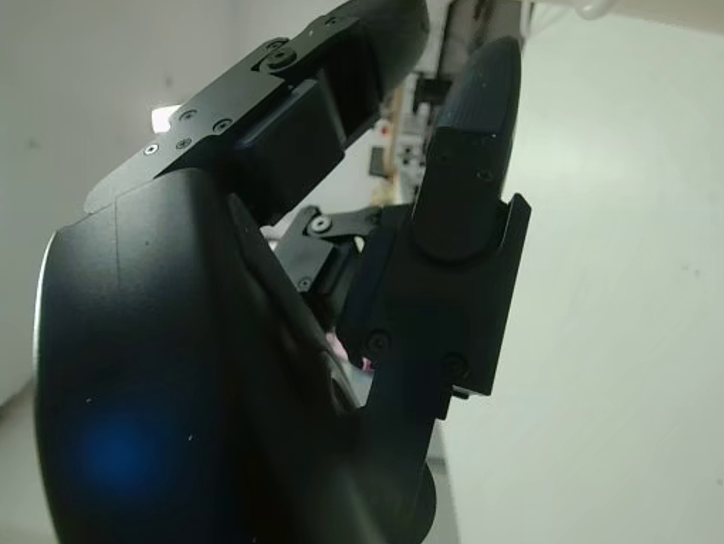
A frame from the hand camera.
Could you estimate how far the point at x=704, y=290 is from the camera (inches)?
9.0 inches, roughly.

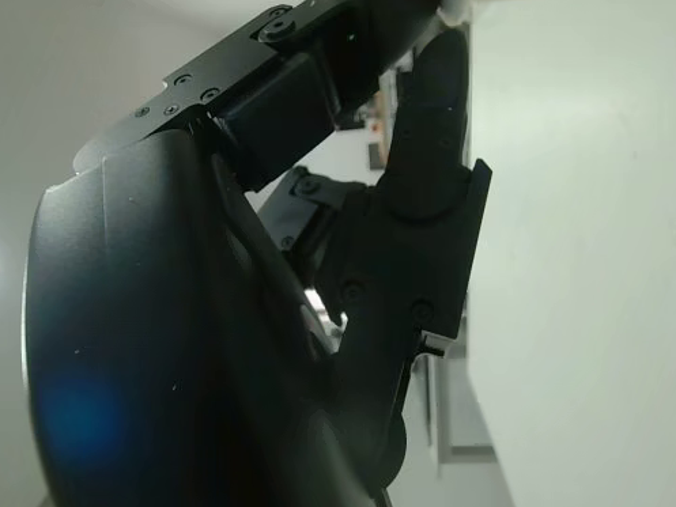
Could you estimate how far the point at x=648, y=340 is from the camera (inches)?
9.5 inches, roughly.

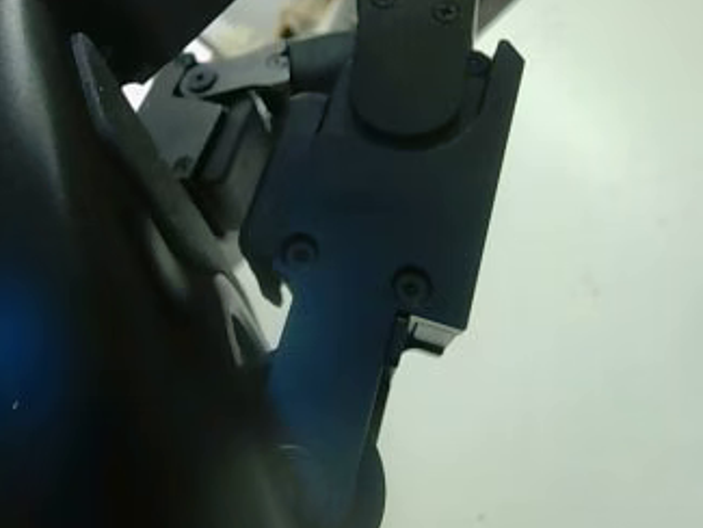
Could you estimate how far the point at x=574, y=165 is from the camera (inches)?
15.1 inches, roughly.

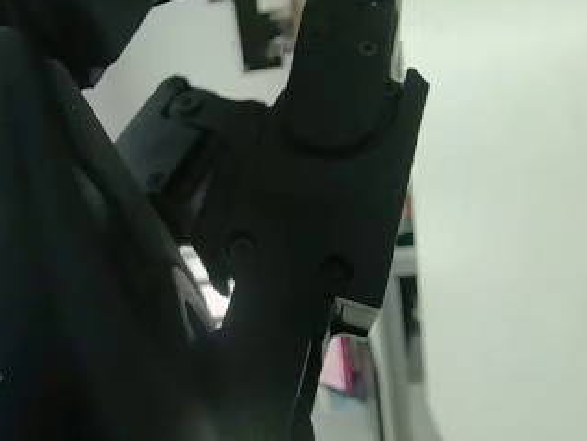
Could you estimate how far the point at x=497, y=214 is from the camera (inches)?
16.3 inches, roughly.

